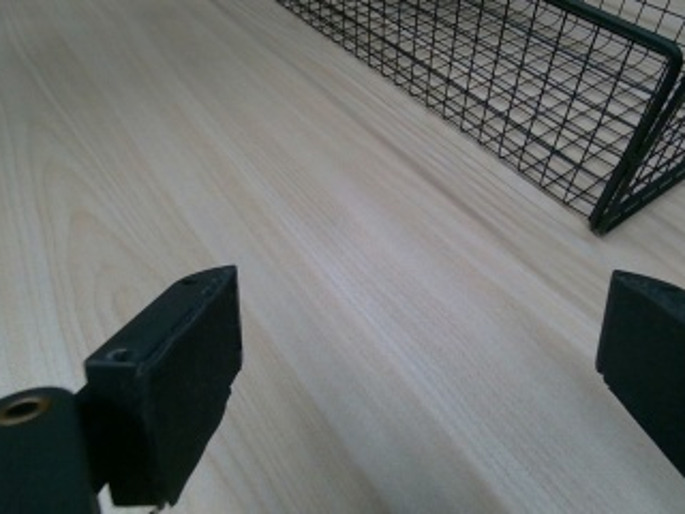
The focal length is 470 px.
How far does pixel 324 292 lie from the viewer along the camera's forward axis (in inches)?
6.97

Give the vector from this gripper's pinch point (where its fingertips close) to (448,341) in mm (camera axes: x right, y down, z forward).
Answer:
(21, 21, 50)

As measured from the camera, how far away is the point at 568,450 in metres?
0.135

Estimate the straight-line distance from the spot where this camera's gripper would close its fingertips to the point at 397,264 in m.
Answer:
0.073

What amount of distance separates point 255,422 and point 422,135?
15.9 cm

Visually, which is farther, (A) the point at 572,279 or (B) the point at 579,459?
(A) the point at 572,279

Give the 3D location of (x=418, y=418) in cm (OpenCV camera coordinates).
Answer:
(2.4, 5.1, 14.4)

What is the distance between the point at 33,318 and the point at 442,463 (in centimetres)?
15.3

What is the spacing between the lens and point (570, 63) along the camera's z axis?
27.6cm

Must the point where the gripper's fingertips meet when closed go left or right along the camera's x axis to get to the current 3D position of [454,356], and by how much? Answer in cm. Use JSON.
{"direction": "right", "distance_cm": 2.2}

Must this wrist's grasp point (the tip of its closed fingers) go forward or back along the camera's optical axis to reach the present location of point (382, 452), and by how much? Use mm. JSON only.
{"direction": "forward", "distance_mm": 27}

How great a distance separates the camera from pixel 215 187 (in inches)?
8.53

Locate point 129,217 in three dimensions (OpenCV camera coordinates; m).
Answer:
(-0.092, -0.017, 0.207)

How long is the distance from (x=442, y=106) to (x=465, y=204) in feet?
0.253

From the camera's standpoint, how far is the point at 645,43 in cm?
13.3

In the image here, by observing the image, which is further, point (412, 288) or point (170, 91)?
point (170, 91)

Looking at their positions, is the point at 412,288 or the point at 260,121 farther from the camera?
the point at 260,121

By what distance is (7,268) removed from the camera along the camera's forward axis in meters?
0.191

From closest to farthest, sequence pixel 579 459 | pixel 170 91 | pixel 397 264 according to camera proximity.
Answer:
pixel 579 459
pixel 397 264
pixel 170 91

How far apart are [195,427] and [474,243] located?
5.53 inches

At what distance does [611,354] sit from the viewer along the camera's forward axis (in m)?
0.090

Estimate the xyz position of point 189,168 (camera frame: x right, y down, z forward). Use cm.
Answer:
(-7.2, -4.2, 22.6)

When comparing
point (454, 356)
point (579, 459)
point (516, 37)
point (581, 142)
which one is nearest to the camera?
point (579, 459)

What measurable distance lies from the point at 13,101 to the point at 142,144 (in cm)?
9.2

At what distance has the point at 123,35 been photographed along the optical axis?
315 millimetres

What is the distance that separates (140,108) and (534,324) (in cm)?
22.9

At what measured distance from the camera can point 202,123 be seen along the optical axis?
0.818 feet
